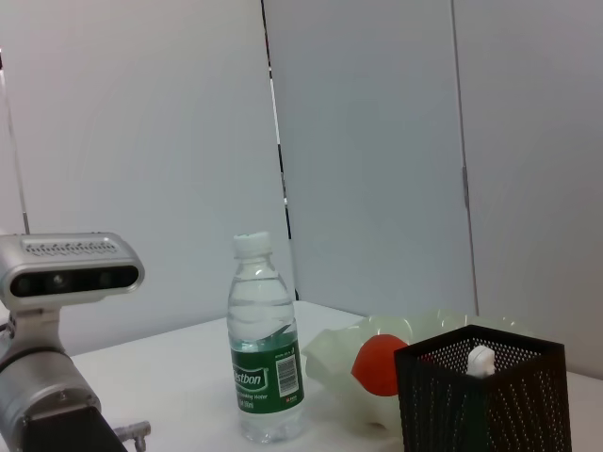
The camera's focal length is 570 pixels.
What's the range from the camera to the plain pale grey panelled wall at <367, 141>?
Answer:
The plain pale grey panelled wall at <367, 141> sits about 31.4 inches away.
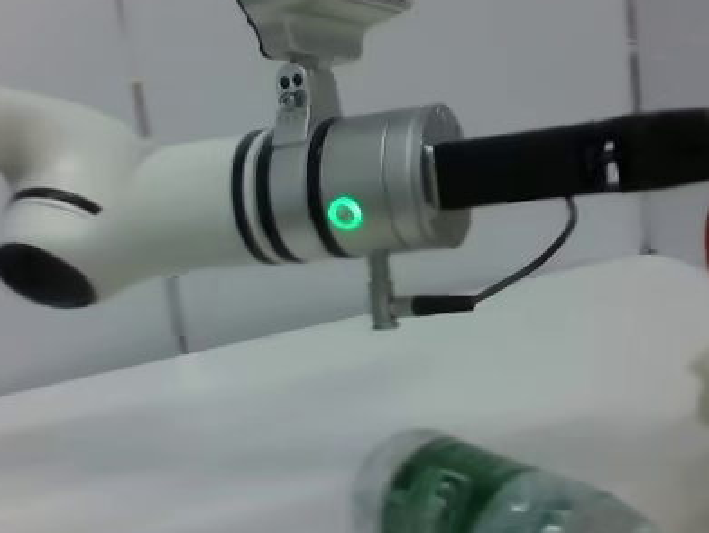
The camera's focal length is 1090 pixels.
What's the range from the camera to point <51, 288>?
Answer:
Point <51, 288> sits about 19.9 inches away.
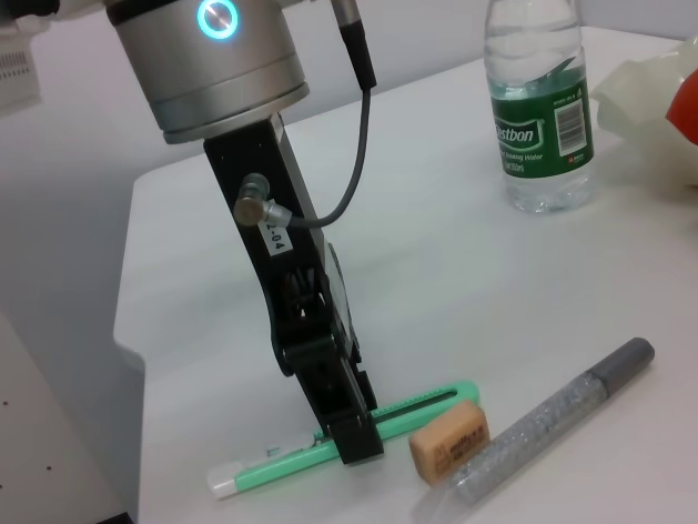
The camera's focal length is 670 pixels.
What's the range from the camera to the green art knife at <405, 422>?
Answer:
The green art knife at <405, 422> sits about 12.0 inches away.
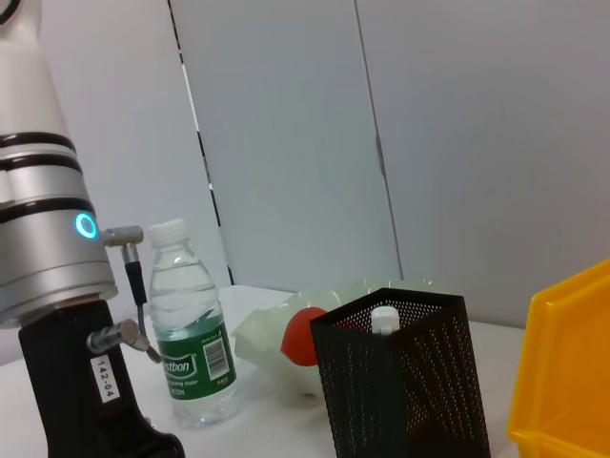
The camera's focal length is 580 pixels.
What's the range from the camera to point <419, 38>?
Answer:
Point <419, 38> sits about 23.5 inches away.
